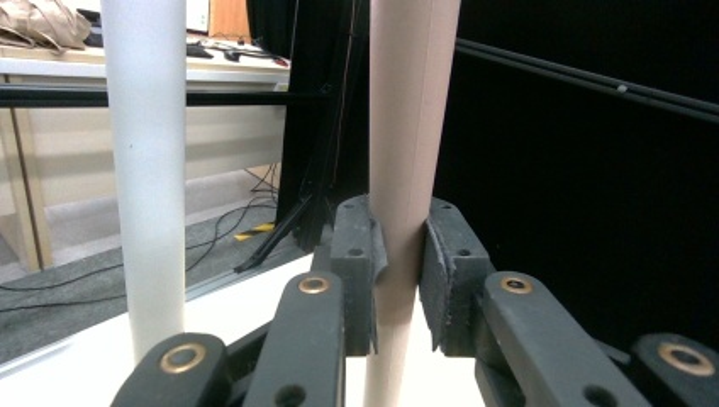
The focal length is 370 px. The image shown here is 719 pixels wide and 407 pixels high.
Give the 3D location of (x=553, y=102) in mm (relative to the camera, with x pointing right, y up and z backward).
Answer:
(557, 291, -1053)

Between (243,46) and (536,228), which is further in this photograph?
(243,46)

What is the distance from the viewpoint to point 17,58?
0.957 m

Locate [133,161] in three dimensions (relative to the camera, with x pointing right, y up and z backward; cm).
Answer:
(-6.7, 1.2, -10.8)

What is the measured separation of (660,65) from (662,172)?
0.265 m

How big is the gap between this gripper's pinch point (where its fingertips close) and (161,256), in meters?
0.079

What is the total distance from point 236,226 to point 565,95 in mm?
1489

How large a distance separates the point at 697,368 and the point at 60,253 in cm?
174.1

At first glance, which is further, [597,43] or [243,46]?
[243,46]

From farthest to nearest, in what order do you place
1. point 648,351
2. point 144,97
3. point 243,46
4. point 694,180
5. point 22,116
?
1. point 243,46
2. point 22,116
3. point 694,180
4. point 144,97
5. point 648,351

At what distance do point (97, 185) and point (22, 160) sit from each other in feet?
0.766

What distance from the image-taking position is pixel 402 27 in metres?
0.069

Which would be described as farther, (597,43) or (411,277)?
(597,43)

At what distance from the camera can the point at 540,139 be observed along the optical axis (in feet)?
3.611

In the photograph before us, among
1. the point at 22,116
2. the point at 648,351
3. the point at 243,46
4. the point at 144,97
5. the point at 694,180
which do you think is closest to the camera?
the point at 648,351

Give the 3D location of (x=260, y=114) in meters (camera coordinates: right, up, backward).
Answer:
(-0.470, 0.423, -1.739)

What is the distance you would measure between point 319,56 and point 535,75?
71.5cm

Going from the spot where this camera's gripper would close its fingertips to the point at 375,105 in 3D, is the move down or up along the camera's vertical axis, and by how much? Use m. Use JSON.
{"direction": "up", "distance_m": 0.028}

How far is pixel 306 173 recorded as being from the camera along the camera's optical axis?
155.9cm

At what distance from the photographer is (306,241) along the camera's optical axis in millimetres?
1708

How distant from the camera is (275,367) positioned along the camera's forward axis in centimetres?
5.2

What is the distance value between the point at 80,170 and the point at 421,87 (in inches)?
59.57

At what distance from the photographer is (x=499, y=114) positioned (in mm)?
1155

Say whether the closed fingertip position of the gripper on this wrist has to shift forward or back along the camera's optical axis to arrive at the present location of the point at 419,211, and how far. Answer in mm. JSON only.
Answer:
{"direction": "back", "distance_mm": 24}

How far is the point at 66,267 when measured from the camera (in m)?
1.330

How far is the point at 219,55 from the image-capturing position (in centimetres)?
157.1

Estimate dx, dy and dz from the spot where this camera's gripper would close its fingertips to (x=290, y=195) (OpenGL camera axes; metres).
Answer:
(-0.302, 0.041, -1.451)
